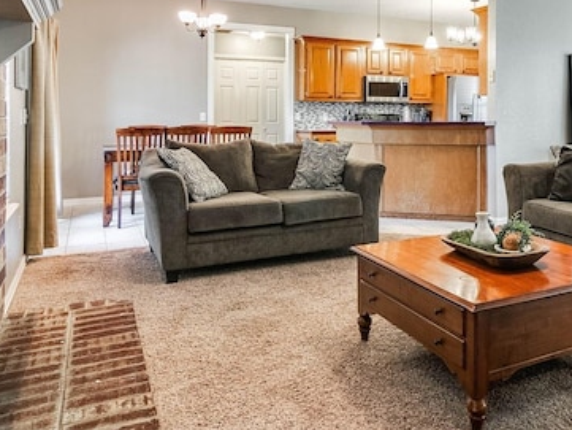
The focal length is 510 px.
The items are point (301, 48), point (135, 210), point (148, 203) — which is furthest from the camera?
point (301, 48)

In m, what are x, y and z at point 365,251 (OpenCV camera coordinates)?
(0.36, 0.16, 2.32)

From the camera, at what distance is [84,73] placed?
6.66m

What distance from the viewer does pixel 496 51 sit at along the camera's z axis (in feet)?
15.7

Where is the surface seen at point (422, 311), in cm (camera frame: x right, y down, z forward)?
(52, 36, 193)

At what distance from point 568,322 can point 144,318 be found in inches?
80.2

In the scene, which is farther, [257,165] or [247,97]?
[247,97]

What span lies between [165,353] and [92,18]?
5.45m

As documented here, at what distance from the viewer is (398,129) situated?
16.9 ft

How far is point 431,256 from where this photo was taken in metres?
2.20

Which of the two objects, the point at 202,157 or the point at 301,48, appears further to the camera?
the point at 301,48

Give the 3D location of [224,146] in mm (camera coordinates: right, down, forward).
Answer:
(-472, -554, 4178)

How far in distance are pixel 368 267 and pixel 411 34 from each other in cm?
672

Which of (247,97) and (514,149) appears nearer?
(514,149)

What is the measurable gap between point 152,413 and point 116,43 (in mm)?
5750

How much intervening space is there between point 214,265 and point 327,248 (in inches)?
31.3

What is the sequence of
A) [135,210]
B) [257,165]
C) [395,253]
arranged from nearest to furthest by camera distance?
[395,253], [257,165], [135,210]

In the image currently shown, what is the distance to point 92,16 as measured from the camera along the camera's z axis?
658 cm

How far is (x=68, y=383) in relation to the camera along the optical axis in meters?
2.21

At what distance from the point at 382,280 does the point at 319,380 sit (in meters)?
0.46

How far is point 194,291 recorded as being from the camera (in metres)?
3.27

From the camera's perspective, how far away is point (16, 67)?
355cm

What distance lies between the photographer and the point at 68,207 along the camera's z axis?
6540 millimetres
